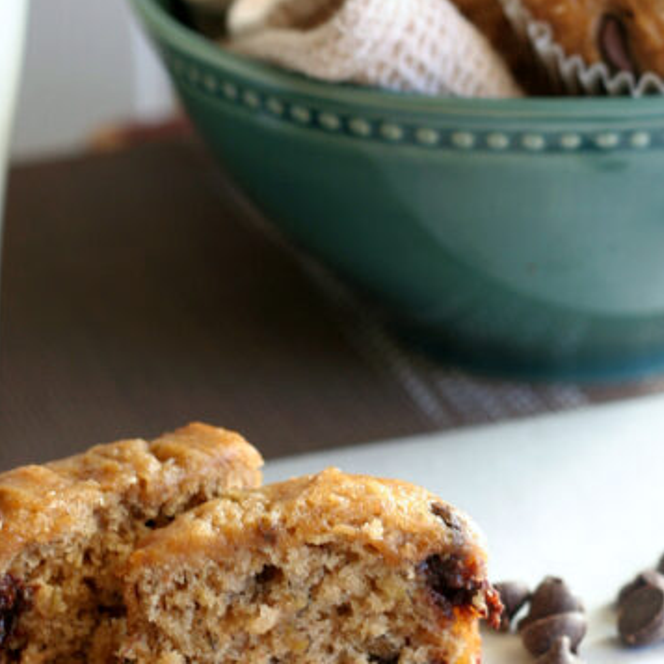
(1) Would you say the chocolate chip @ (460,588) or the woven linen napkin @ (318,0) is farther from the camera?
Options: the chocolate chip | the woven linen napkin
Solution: the woven linen napkin
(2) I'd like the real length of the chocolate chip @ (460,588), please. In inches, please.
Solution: 0.7 inches
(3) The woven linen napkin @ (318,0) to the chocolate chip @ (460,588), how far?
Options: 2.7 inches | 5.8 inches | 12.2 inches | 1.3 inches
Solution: 5.8 inches
